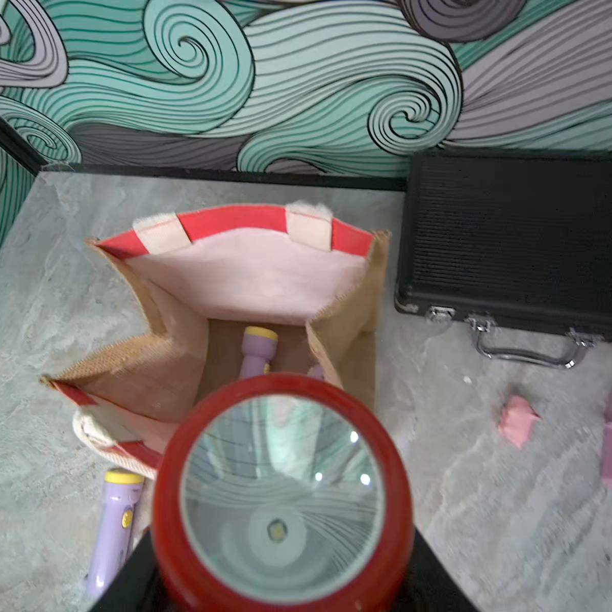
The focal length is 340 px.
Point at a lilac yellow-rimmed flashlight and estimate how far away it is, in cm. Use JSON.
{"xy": [257, 347], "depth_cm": 44.5}
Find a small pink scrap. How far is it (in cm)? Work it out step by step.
Location: (519, 421)
Opposite edges: (506, 440), (528, 402)
Span in the image = √((528 - 506)² + (440 - 402)²) = 44 px
True span ≈ 4.5 cm
Distance = focal length × true span / span in the image = 340 × 4.5 / 44 = 34.8 cm
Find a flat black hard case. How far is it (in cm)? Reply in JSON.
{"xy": [544, 238], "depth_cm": 40.1}
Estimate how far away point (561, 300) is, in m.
0.374
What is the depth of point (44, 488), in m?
0.453
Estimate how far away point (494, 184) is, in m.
0.436
